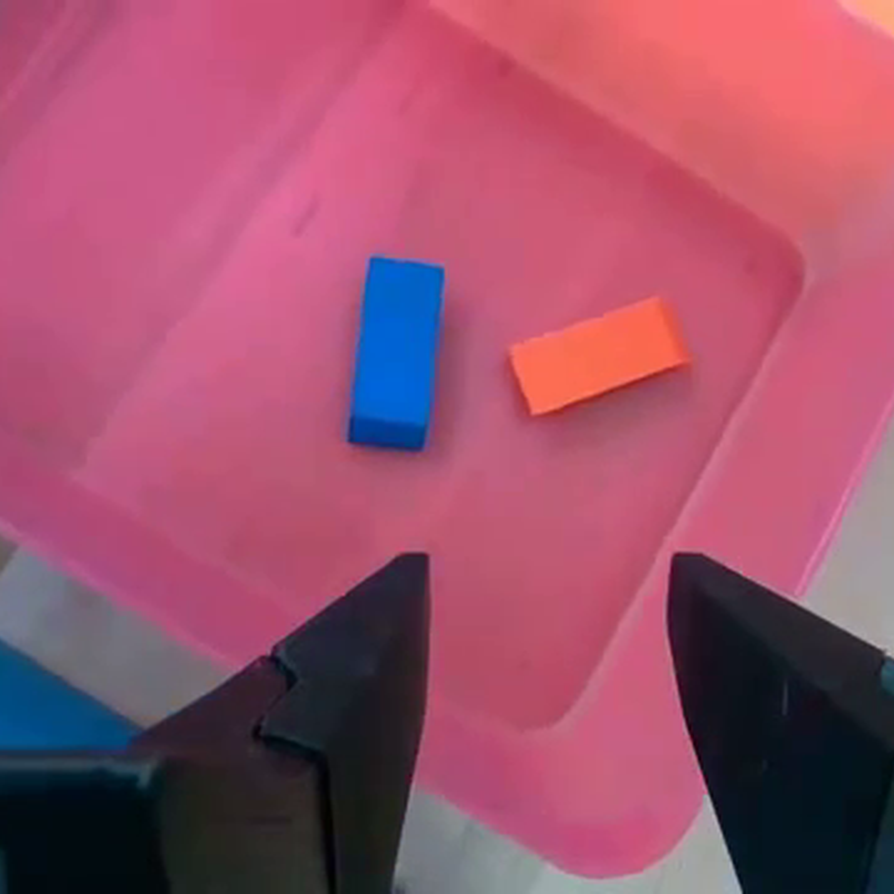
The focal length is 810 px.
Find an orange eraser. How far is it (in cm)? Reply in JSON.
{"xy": [609, 351], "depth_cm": 21.7}
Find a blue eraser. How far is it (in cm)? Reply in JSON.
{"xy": [398, 338], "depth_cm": 21.0}
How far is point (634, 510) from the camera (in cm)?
22.2
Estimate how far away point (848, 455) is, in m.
0.17
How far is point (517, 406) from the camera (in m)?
0.22
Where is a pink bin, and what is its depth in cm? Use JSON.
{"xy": [50, 202], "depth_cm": 21.2}
